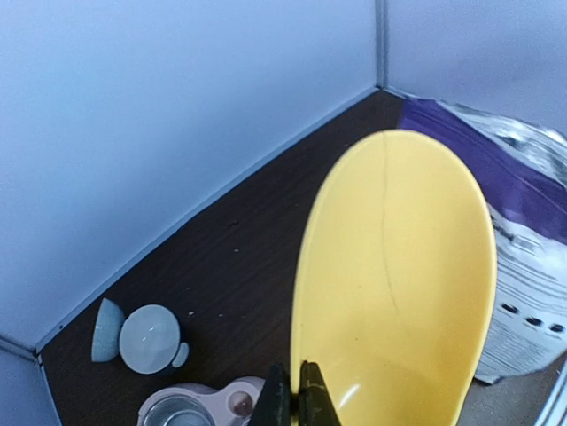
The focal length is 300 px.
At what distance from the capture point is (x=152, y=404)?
0.334 m

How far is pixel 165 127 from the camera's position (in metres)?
0.482

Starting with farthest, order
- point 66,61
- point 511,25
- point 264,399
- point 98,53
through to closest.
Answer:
point 511,25 → point 98,53 → point 66,61 → point 264,399

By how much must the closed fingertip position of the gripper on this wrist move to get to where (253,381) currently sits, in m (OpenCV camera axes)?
(-0.052, 0.162, 0.270)

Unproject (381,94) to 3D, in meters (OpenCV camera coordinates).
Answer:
(0.257, -0.363, 0.772)

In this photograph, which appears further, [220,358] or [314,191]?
[314,191]

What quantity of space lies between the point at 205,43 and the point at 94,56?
0.192m

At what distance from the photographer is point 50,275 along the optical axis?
0.446m

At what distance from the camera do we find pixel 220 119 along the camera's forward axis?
0.552 m

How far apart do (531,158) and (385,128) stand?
1.730ft

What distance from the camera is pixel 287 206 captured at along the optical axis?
574 millimetres

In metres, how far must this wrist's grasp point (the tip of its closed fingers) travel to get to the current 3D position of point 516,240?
0.185

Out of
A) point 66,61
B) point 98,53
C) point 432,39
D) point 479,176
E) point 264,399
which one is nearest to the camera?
point 264,399

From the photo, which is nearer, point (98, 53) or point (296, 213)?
point (98, 53)

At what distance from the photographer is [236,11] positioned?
0.439 metres

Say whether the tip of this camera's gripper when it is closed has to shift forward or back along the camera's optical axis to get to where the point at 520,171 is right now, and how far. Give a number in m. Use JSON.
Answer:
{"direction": "forward", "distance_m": 0.059}

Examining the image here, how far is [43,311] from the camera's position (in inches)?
18.09

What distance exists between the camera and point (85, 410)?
37.2cm

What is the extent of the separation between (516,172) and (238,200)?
0.517m

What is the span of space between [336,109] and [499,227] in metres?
0.647

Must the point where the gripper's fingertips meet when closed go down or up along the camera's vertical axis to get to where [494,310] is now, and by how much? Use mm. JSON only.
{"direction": "down", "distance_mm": 23}

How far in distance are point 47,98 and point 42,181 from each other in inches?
5.37

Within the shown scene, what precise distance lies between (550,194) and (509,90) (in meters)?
0.600

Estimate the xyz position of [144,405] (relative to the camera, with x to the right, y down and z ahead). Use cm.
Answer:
(-20.7, 25.8, 33.3)

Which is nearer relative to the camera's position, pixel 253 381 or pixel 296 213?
pixel 253 381

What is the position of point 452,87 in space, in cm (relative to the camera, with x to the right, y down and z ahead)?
(42.6, -35.6, 65.6)

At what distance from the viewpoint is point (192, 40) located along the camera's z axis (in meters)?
0.424
